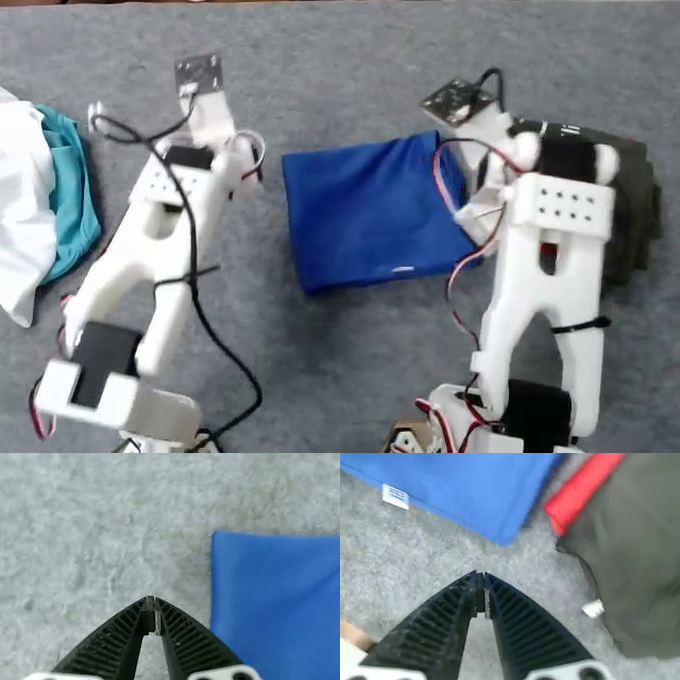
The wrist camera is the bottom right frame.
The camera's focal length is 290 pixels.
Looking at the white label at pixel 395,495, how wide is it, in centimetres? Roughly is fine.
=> 1 centimeter
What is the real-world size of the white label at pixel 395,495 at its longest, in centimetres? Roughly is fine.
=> 2 centimeters
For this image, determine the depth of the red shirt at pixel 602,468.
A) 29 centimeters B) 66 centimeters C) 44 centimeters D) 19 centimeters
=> D
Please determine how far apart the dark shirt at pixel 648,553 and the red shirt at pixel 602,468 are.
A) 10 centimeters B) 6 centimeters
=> B
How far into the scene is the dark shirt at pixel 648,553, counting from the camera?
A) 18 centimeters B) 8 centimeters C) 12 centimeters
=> A
